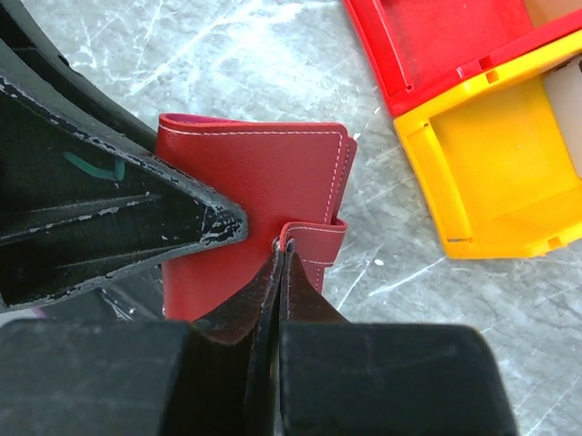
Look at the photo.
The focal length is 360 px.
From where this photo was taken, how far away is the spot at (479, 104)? Approximately 29.2 cm.
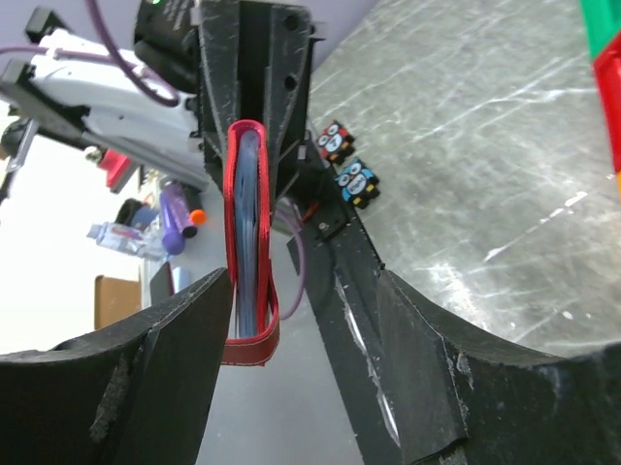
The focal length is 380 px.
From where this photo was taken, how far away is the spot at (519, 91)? Approximately 43.3 cm.
